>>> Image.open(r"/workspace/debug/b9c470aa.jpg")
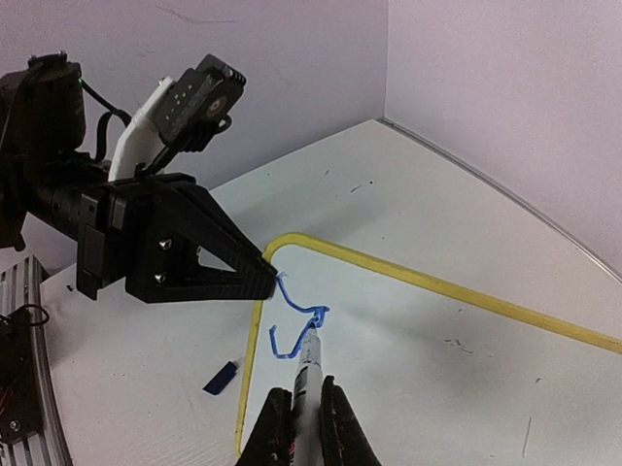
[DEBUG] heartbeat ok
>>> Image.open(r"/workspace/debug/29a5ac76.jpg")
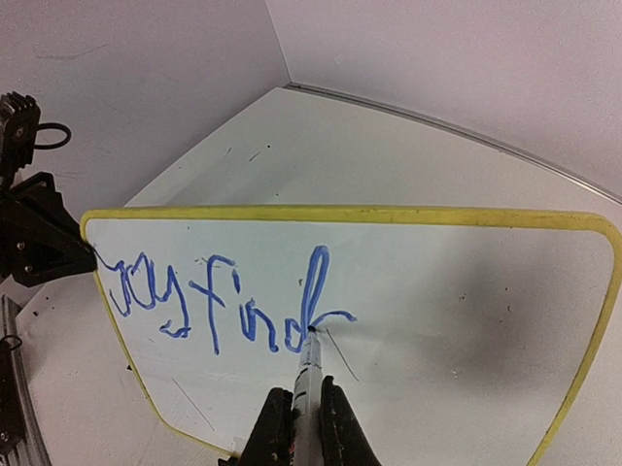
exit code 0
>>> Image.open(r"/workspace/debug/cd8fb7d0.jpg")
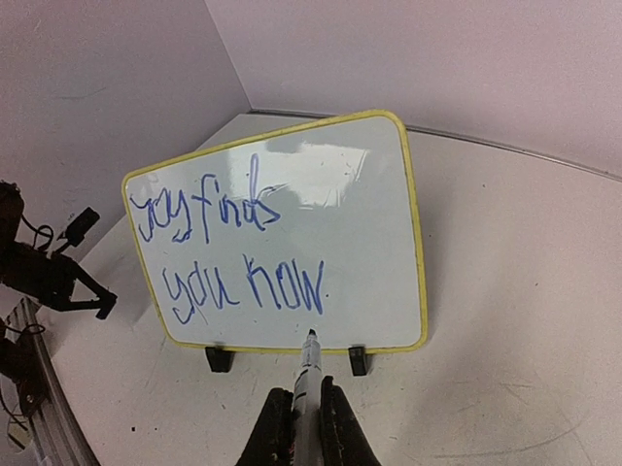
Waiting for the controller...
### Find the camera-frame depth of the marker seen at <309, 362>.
Approx. 5 inches

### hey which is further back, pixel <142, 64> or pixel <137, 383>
Pixel <142, 64>

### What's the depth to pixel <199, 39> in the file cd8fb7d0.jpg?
Approx. 28 inches

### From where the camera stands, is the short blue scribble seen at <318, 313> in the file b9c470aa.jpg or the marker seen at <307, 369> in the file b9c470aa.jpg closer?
The marker

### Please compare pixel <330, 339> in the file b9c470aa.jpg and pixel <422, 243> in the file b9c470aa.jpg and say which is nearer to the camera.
Pixel <330, 339> in the file b9c470aa.jpg

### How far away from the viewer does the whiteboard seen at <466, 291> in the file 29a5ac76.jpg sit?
Approx. 5 inches

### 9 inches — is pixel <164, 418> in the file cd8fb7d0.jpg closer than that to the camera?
Nope

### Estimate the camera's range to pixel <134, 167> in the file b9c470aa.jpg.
Approx. 7 inches

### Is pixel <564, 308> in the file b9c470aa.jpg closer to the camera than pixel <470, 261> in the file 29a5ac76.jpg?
Nope

